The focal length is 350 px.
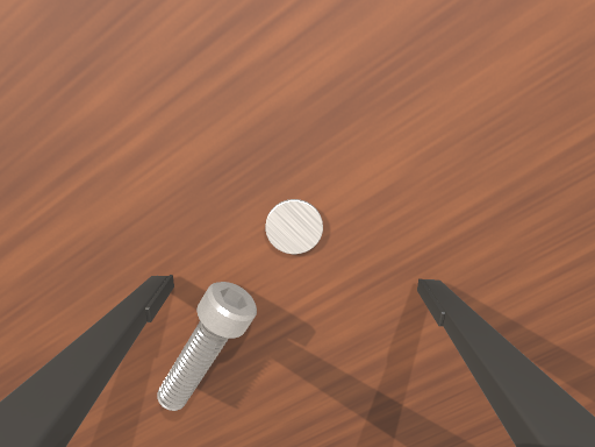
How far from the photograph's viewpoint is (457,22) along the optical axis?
0.097 meters

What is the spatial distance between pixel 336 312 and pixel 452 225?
5.2 centimetres

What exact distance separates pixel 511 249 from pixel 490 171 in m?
0.031

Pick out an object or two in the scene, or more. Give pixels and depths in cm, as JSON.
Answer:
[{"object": "coin", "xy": [294, 226], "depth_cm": 11.6}, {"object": "bolt", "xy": [207, 341], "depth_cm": 11.7}]

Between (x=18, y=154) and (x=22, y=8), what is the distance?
0.041 metres

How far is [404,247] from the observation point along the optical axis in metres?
0.121

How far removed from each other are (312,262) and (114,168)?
72mm

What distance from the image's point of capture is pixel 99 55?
0.099 m

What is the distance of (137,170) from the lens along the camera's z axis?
0.111 m

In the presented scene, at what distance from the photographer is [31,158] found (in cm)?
10.9

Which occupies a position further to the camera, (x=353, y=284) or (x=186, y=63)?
(x=353, y=284)

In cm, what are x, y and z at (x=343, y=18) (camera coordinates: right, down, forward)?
(1.3, -5.7, 9.6)

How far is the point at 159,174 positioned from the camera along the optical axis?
0.365 ft

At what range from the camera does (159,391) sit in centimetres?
12.9

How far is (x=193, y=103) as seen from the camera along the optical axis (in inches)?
4.09

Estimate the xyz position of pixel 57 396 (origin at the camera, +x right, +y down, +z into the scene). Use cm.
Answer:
(-4.9, 3.5, 7.1)
